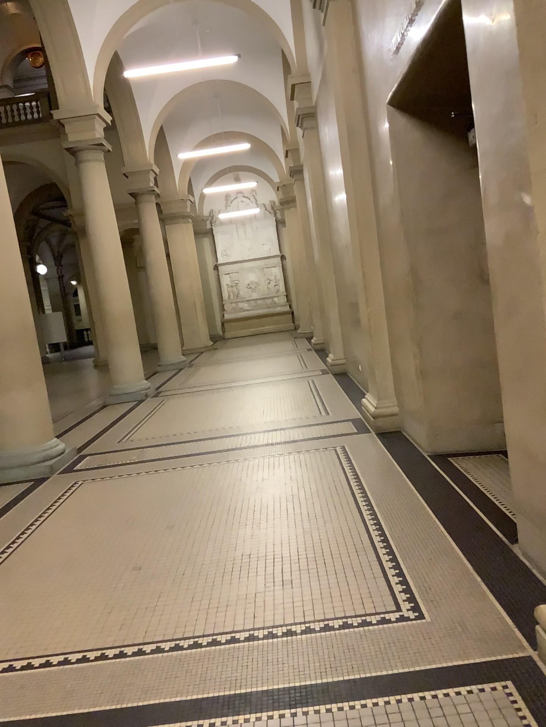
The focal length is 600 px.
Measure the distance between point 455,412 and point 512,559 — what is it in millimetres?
1965

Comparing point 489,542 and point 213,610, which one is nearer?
point 213,610

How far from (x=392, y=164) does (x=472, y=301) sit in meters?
1.21

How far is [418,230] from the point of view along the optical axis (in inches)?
181

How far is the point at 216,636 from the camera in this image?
2576 mm

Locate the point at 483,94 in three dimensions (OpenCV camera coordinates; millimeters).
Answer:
(901, -1116, 2576)

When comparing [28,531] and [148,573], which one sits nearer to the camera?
[148,573]

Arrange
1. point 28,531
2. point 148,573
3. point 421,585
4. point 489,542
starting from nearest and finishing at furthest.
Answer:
point 421,585 < point 489,542 < point 148,573 < point 28,531

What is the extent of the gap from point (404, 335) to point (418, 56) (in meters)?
2.12

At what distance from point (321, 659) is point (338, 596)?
47cm

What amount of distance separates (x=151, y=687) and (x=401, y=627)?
1.00 meters

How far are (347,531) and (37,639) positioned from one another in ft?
5.58

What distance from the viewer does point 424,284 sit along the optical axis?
15.2 ft

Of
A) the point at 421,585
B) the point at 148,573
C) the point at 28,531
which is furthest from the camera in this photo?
the point at 28,531

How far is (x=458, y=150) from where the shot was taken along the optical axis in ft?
14.6

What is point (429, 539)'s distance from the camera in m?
3.23

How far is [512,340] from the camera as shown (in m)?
2.72

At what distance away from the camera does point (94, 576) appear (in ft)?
11.0

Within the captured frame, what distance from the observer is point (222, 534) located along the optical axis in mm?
3717

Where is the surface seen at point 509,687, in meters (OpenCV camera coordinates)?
(0.80, 1.12, 2.04)

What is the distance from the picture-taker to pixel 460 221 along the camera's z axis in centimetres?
456

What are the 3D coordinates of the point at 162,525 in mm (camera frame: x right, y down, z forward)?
(-721, 1119, 3982)
